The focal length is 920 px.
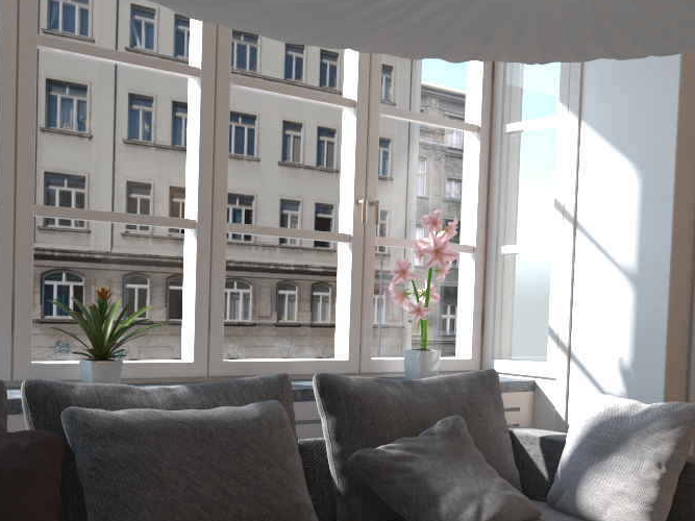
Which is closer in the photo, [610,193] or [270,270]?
[610,193]

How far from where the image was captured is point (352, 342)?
3688mm

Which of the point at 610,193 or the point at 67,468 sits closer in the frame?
the point at 67,468

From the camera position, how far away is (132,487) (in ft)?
7.30

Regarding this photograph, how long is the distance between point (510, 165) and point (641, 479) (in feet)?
95.8

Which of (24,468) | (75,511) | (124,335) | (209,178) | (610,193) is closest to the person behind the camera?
(24,468)

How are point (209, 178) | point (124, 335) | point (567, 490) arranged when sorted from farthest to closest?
point (124, 335)
point (209, 178)
point (567, 490)

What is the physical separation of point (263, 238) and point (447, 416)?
4983 cm

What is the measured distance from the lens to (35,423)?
2.34 meters

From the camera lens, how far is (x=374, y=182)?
12.4 feet

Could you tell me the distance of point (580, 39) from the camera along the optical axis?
1.18 metres

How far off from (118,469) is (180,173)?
168 feet

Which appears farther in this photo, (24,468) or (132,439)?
(132,439)

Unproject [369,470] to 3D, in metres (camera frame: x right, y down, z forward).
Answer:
(0.07, 0.63, 2.70)

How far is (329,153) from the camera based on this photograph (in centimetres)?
5312

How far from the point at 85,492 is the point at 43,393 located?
309 mm

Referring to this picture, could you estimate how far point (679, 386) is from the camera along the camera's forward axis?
343cm

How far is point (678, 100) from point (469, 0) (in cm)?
259

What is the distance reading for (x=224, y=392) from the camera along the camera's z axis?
2688 millimetres

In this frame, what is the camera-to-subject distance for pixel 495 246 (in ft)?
13.5

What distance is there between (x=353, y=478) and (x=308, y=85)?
169 feet

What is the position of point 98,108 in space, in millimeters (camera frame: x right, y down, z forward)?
(-13749, -8303, 52144)

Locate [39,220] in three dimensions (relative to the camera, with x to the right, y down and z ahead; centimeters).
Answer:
(-1698, -216, 5145)
